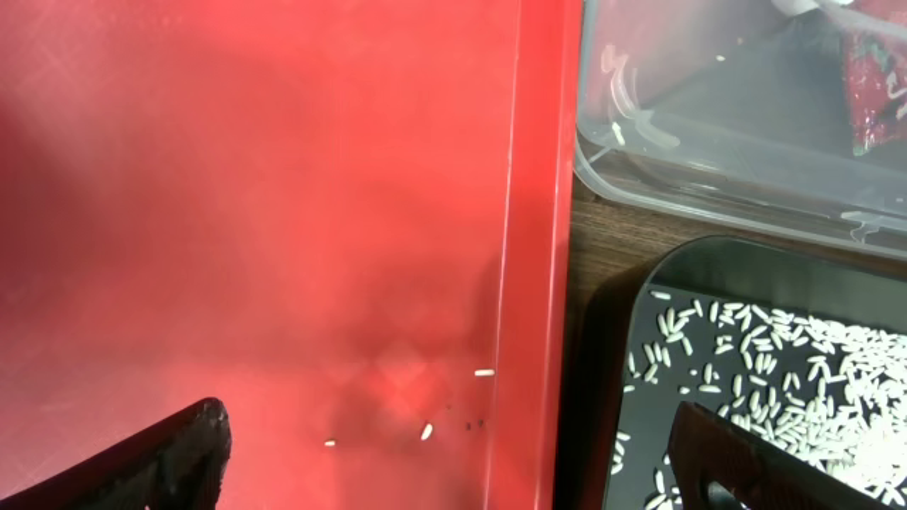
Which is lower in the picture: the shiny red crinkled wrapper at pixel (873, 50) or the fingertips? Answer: the fingertips
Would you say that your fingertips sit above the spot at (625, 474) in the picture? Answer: yes
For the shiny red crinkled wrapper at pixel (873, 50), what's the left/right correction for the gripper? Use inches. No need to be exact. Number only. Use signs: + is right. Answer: 6
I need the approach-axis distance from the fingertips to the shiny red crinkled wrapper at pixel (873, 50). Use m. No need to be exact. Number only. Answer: 0.12
